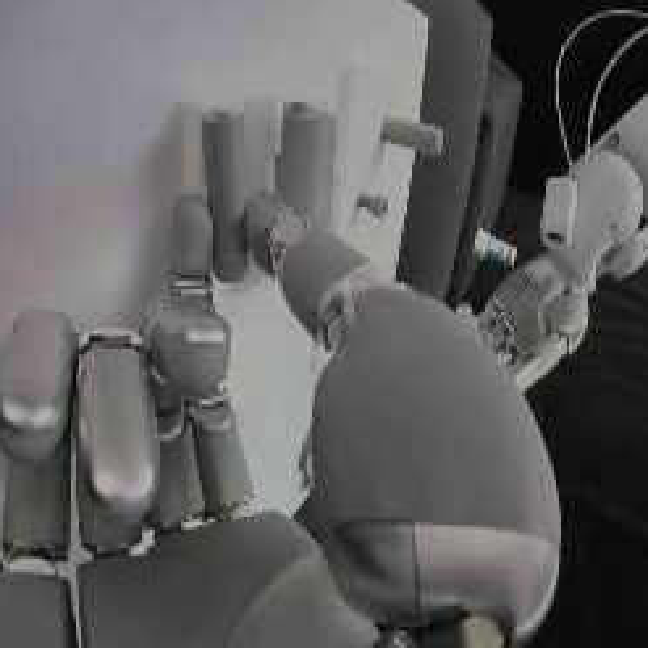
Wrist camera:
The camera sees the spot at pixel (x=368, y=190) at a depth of 25.7 centimetres.
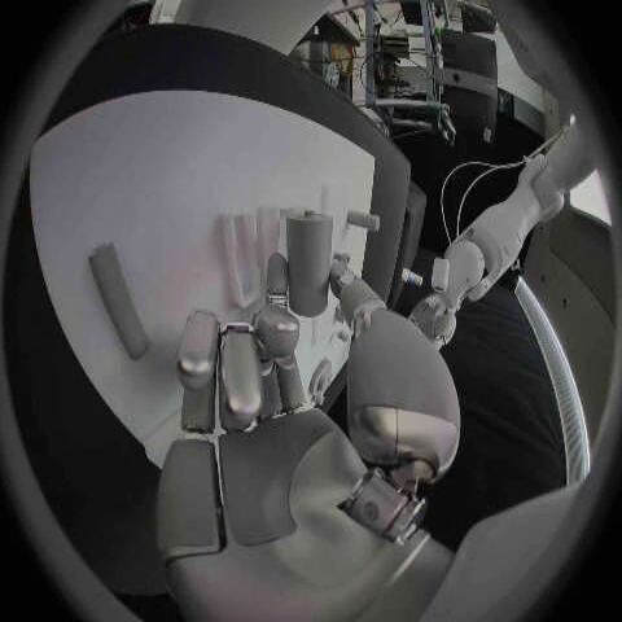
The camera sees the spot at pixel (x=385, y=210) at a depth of 37.5 centimetres.
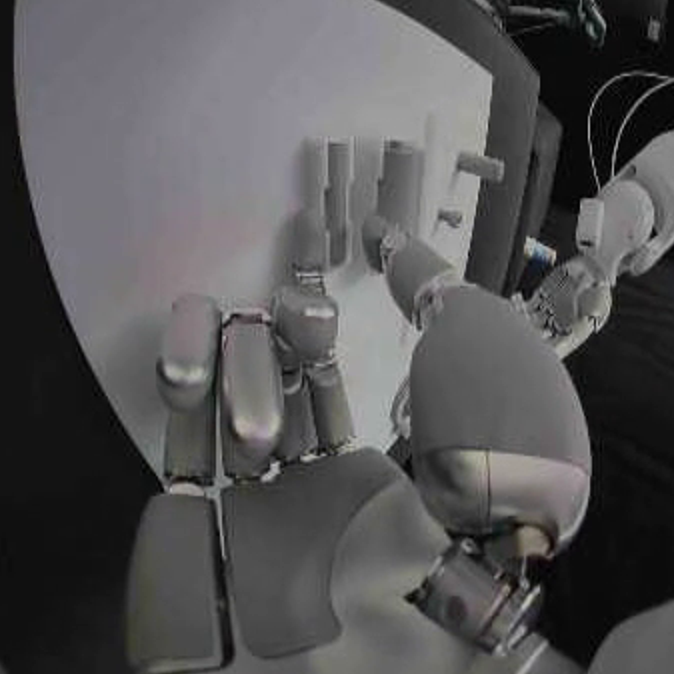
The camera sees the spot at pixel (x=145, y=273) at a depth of 8.7 centimetres.
